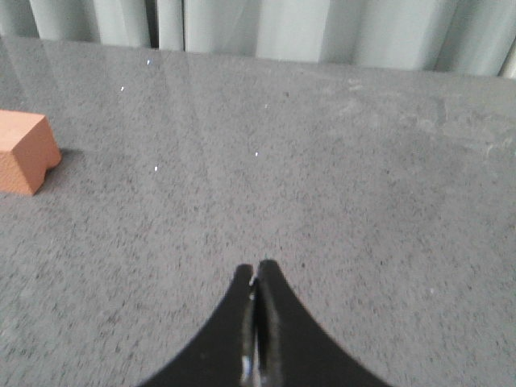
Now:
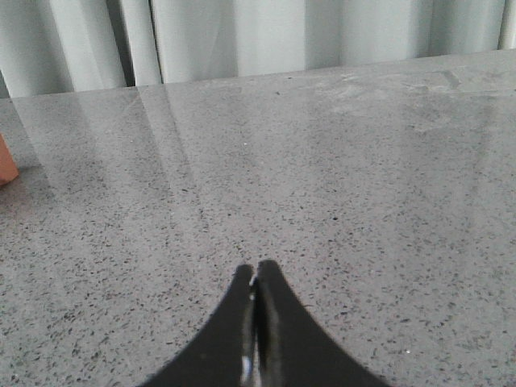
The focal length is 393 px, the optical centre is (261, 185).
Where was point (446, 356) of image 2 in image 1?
out of view
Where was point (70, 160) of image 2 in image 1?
[102, 145]
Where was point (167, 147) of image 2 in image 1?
[184, 149]
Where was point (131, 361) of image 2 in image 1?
hidden
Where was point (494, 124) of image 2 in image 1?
[452, 185]
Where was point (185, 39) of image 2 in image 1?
[210, 16]
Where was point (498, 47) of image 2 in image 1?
[499, 73]
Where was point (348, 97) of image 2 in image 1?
[347, 115]
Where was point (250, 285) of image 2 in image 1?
on the gripper
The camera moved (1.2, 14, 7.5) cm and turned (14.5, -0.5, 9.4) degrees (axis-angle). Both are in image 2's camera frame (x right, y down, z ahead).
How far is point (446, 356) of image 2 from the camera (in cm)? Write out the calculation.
In image 1: out of view, so can't triangulate
Depth by eye ≈ 17.8 cm
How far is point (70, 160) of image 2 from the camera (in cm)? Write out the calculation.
In image 1: (102, 145)
Lens distortion: small
With the camera's turn undone = (102, 145) rotated by (-14.5, 0.5, -9.4) degrees = (107, 271)
Shift in y = 271 - 160 = 111 px
Pixels from centre = 271 - 185 = 86 px
Depth = (focal length × move down - pixels from centre × move ahead) / shift = (393 × 14 - 86 × 7.5) / 111 = (5502 - 645) / 111 = 4857 / 111 = 43.8 cm
